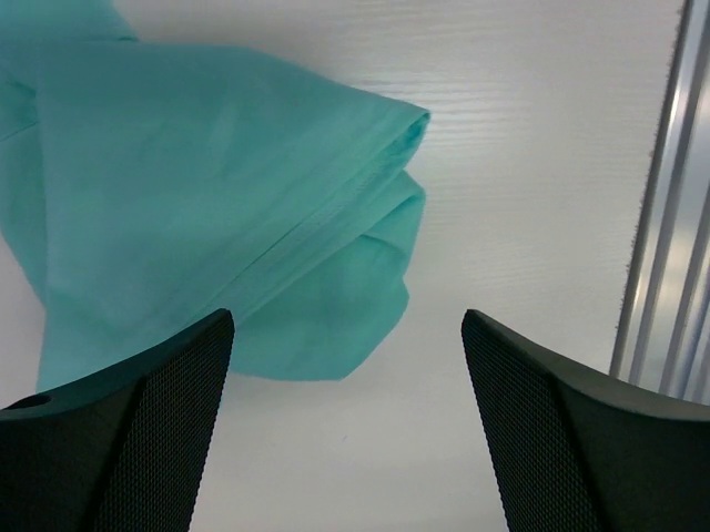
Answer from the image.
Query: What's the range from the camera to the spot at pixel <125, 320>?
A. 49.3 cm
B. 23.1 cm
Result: B
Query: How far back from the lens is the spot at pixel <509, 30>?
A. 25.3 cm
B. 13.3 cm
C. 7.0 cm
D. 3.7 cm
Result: A
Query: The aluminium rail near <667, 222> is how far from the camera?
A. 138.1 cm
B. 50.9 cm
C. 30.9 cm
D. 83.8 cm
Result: C
